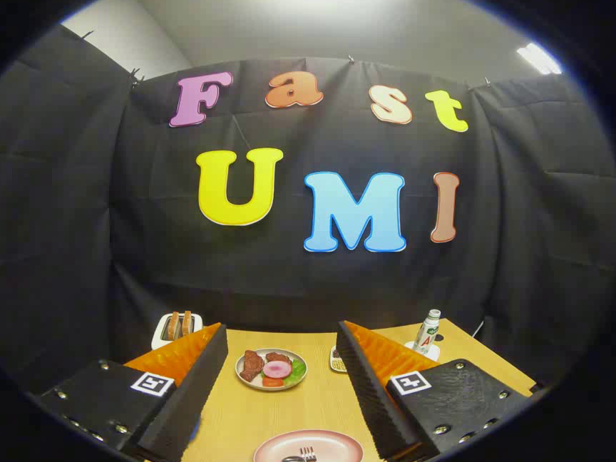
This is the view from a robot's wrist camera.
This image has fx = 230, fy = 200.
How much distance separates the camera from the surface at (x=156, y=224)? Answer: Maybe 71.2 cm.
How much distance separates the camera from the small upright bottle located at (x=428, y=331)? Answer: Maybe 59.9 cm.
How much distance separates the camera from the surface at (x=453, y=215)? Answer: Maybe 83.7 cm.
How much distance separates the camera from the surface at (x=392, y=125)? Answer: Maybe 76.8 cm.
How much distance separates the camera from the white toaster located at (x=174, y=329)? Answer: Maybe 42.8 cm.
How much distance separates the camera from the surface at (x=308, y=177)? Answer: Maybe 75.5 cm.
